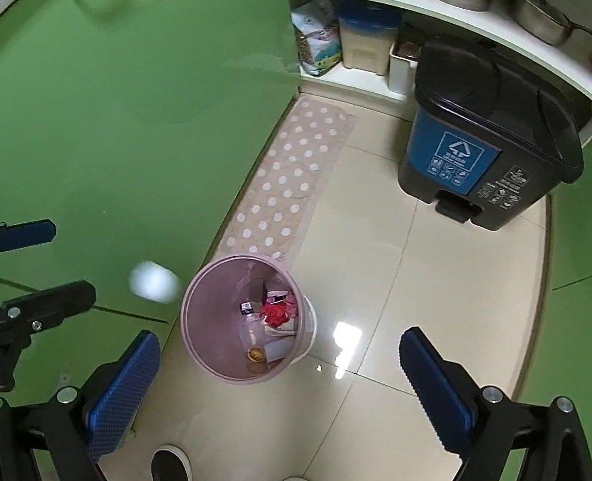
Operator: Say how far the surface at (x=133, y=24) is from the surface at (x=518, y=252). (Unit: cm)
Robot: 103.8 cm.
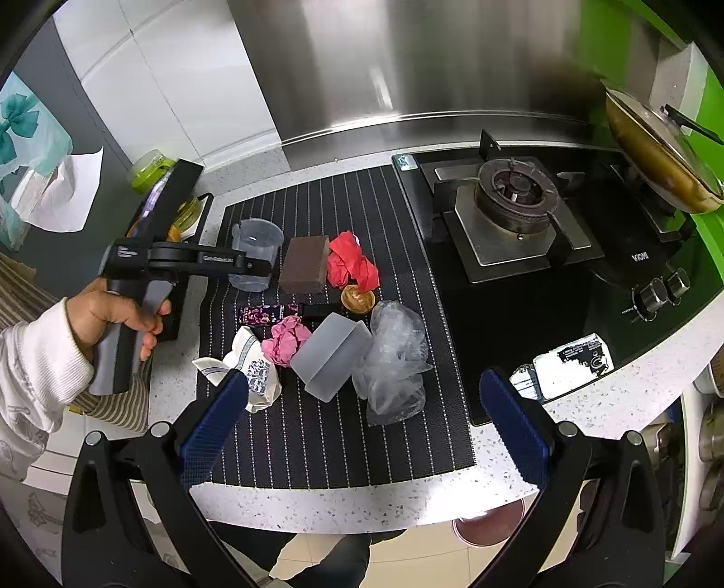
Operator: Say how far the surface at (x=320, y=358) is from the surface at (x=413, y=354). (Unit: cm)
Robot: 8.3 cm.
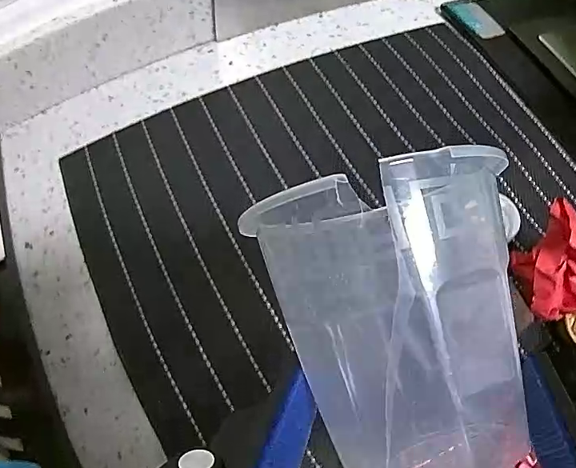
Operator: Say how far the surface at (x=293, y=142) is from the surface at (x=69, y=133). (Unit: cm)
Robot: 15.0 cm.
